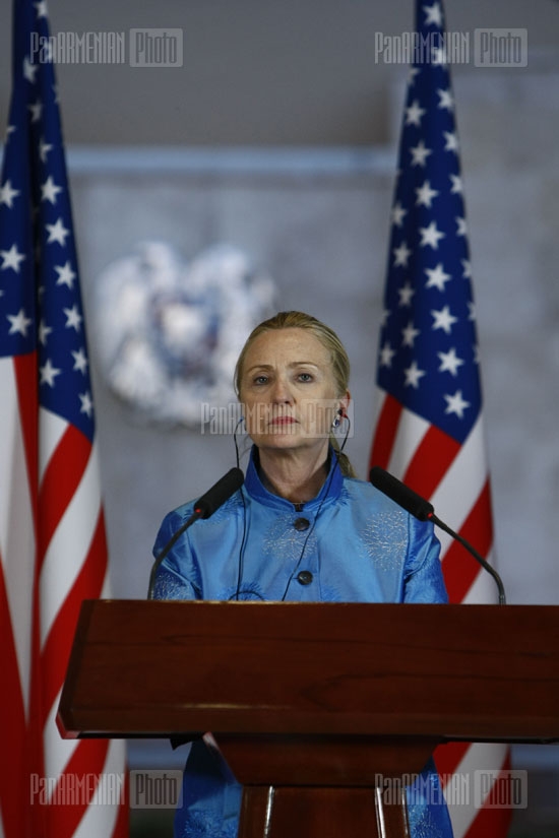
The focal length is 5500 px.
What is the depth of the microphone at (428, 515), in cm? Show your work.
Edges: (372, 468), (505, 593)
Actual size parallel to the image plane ≈ 24.3 cm
Apparent size = √((505 - 372)² + (593 - 468)²) = 183 px
Depth = focal length · actual size / apparent size = 5500 · 24.3 / 183 = 730.3 cm
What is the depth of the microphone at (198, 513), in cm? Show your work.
Edges: (242, 471), (147, 591)
Actual size parallel to the image plane ≈ 20.3 cm
Apparent size = √((242 - 147)² + (591 - 471)²) = 153 px
Depth = focal length · actual size / apparent size = 5500 · 20.3 / 153 = 729.7 cm
